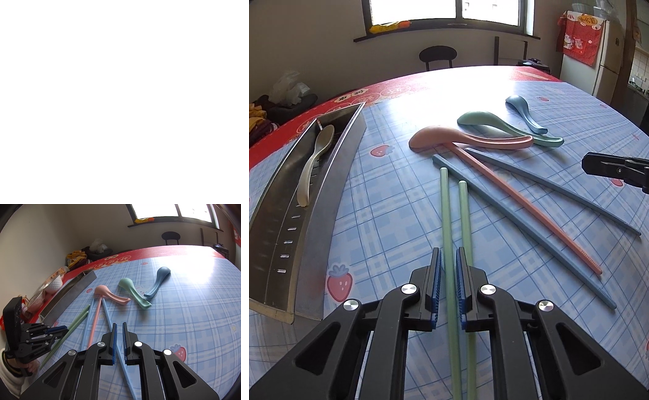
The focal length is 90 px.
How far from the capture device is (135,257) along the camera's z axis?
0.403m

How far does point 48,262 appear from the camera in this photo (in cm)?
71.4

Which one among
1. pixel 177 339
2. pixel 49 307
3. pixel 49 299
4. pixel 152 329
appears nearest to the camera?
pixel 177 339

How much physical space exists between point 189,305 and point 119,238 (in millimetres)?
1263

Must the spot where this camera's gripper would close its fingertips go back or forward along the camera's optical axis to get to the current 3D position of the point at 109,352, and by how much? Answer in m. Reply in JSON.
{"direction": "back", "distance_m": 0.057}

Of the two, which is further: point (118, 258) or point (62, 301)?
point (118, 258)

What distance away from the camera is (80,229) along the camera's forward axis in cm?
97.9

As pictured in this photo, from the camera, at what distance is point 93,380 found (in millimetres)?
42

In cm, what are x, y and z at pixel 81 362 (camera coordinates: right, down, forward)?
(-3.1, 4.9, 6.3)

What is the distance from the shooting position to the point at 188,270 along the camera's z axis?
0.207 metres

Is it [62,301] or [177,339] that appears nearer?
[177,339]

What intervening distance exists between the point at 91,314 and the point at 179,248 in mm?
517

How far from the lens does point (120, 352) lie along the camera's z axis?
0.427 ft

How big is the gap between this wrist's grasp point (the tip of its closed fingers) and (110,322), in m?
0.051

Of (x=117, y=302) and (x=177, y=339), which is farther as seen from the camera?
(x=117, y=302)

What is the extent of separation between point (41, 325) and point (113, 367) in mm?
202

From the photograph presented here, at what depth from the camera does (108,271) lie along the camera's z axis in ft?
1.229

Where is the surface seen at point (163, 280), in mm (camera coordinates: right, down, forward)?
(113, -59, 213)

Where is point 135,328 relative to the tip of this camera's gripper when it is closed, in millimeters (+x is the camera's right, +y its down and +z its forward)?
(27, 5, 22)

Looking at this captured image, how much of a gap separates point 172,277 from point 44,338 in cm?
33.6

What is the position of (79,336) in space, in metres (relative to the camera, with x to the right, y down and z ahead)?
(-0.085, 0.069, 0.181)

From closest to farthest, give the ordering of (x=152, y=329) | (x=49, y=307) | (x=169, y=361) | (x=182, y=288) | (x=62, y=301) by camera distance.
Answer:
(x=169, y=361) → (x=152, y=329) → (x=182, y=288) → (x=62, y=301) → (x=49, y=307)

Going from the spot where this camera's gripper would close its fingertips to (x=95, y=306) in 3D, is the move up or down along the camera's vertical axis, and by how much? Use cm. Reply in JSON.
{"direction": "up", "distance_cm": 3.1}

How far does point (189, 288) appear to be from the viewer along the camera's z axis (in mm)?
163

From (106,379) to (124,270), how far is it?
32.5cm

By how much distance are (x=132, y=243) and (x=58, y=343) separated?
1.296 m

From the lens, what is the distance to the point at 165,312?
0.498ft
